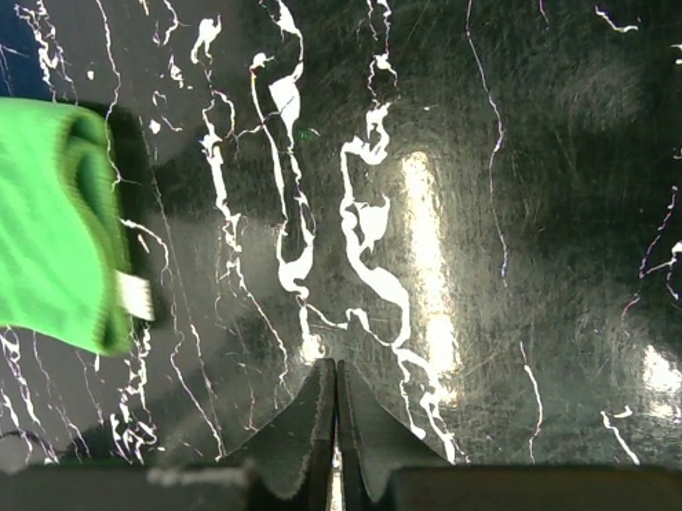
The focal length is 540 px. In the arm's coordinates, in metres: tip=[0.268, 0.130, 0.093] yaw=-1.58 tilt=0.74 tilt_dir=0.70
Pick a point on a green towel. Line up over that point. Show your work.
Green towel: at (10, 237)
Going straight down, the gripper lands at: (442, 292)
Gap right in the picture ≈ -0.241 m
Gap up in the picture ≈ 0.006 m
Picture right, in the arm's axes = (cos(yaw), sin(yaw)) = (cos(-1.58), sin(-1.58)) = (-0.009, -1.000)
Picture up, in the arm's axes = (-sin(yaw), cos(yaw)) = (1.000, -0.009)
Move = gap right × picture right + gap up × picture up = -0.241 × (-0.009, -1.000) + 0.006 × (1.000, -0.009) = (0.008, 0.241) m
Goal = tip + move = (0.268, 0.130) + (0.008, 0.241) = (0.276, 0.371) m
Distance to move = √(0.008² + 0.241²) = 0.241 m
Lined up to begin with (within 0.02 m)? 0.241 ≥ 0.02, so no
